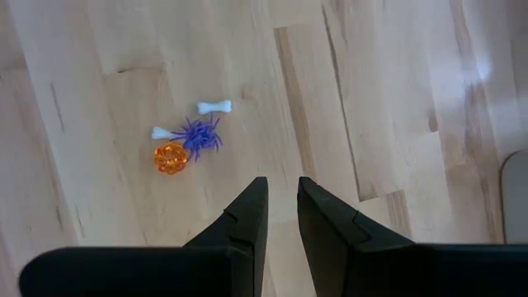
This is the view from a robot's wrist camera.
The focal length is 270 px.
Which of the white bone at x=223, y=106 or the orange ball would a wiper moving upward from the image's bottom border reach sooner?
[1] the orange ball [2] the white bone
[1]
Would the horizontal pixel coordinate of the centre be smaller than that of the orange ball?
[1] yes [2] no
[2]
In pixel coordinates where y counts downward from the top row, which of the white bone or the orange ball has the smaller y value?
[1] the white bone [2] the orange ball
[1]
